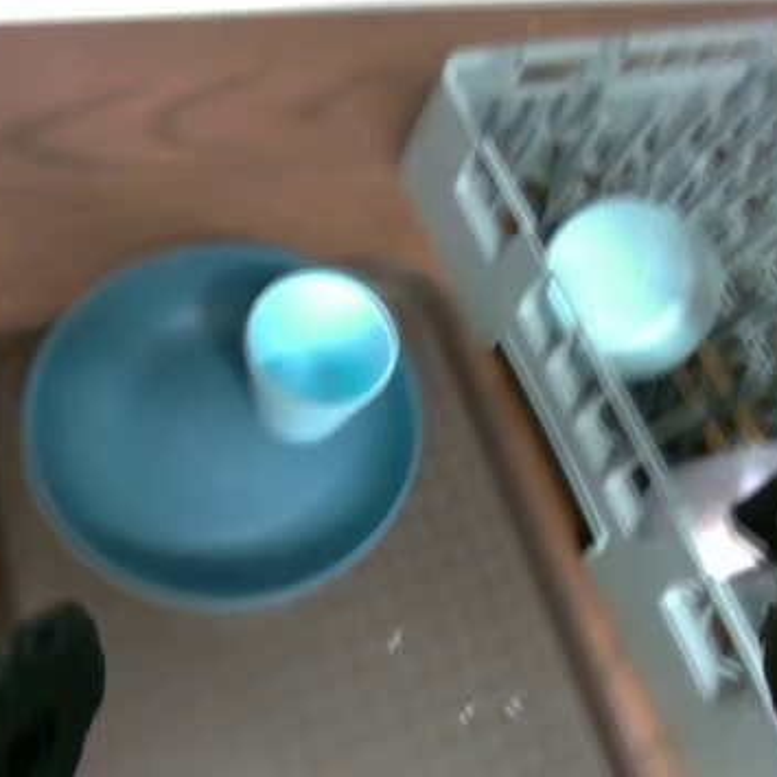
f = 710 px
what's the in-plane offset to the brown tray at column 419, row 675 from the tool tip's line
Answer: Aiming the tool tip at the brown tray at column 419, row 675 without moving forward requires 0.5 cm to the left and 24.9 cm down.
After going 10 cm forward, am I still short of the brown tray at column 419, row 675? Answer yes or no.
Answer: yes
